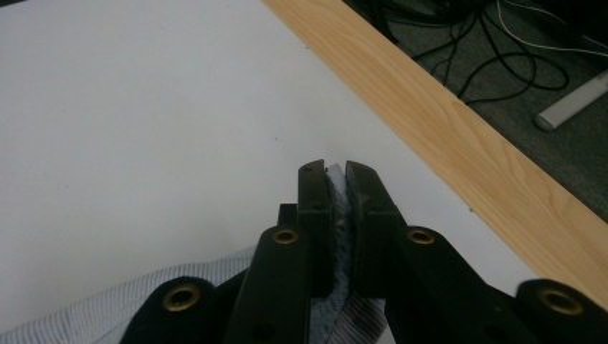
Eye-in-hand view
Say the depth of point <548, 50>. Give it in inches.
51.5
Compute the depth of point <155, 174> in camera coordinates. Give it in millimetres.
224
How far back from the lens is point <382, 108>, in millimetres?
292
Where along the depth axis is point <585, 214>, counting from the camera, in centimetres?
25.0
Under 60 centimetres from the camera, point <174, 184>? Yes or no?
yes
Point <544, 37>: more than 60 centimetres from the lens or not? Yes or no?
yes
